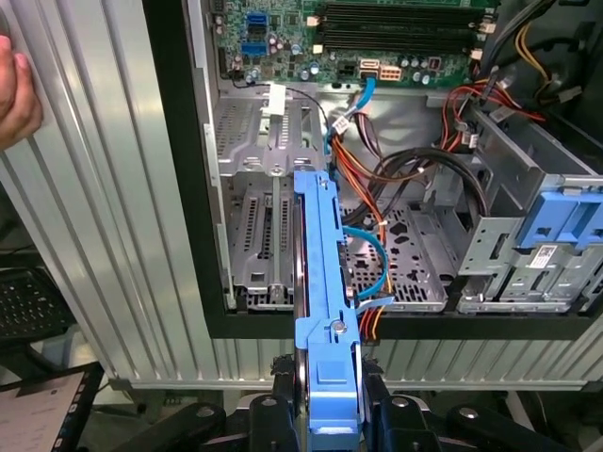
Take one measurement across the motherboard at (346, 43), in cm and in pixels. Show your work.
Physical span ≈ 23.4 cm
Endpoints: (216, 43), (483, 43)
Span in pixels = 483 - 216 = 267 px
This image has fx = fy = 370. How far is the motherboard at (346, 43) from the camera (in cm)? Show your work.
Depth = focal length × physical span / span in pixels = 370 × 23.4 / 267 = 32.4 cm
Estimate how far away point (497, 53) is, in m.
0.333
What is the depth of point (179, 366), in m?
0.700
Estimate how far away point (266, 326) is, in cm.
33.7
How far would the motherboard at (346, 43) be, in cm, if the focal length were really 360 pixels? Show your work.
Depth = focal length × physical span / span in pixels = 360 × 23.4 / 267 = 31.6 cm
